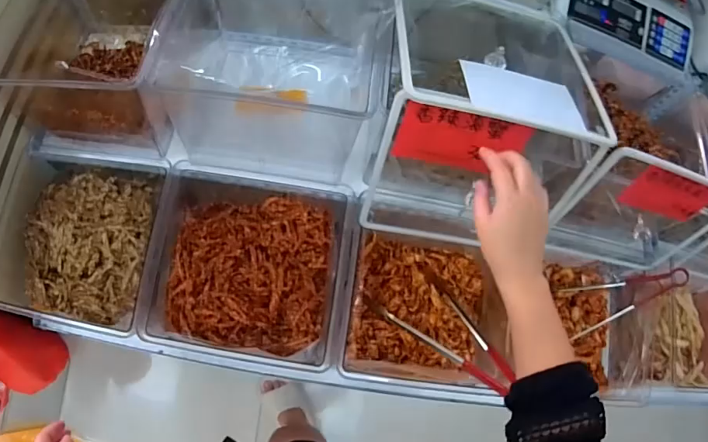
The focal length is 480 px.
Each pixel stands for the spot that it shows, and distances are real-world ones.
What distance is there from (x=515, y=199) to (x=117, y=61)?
732mm

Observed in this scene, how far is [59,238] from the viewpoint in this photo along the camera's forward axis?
68.0cm

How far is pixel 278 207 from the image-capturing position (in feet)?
2.603

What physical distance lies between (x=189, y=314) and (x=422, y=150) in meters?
0.428

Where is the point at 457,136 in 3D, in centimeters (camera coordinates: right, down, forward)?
(12.6, -10.4, 56.8)

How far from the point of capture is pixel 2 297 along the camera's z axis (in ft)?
2.102

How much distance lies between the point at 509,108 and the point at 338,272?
354mm

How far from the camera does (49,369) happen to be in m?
0.847

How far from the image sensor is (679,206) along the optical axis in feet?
2.031

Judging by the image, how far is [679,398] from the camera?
2.467 feet

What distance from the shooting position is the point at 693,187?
0.569m

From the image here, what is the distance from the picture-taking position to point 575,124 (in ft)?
1.805

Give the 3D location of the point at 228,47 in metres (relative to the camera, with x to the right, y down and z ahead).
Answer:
(-0.230, -0.335, 0.847)

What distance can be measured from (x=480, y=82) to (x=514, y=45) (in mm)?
333

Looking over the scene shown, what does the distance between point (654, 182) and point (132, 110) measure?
0.820 metres

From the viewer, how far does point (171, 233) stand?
768 millimetres

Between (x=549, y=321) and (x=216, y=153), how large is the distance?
0.560 m

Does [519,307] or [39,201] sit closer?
[519,307]

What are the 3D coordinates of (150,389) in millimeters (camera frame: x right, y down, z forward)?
(-692, 570, 1463)
